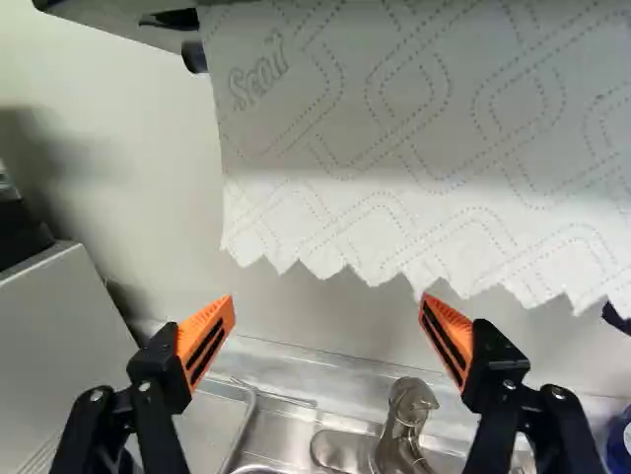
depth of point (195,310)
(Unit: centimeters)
46.6 cm
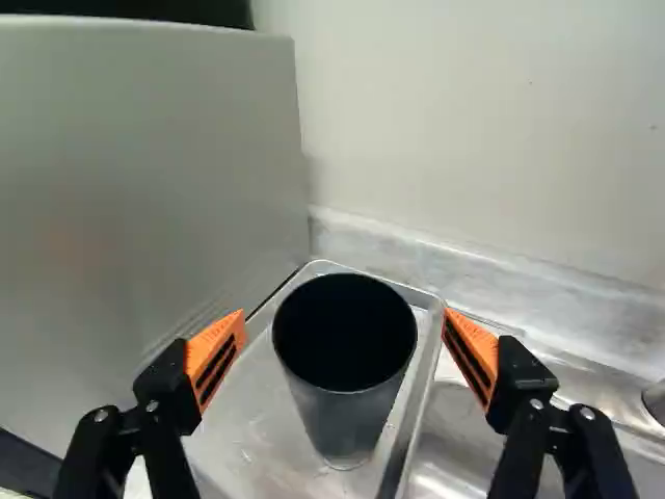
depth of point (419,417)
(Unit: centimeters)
24.4 cm
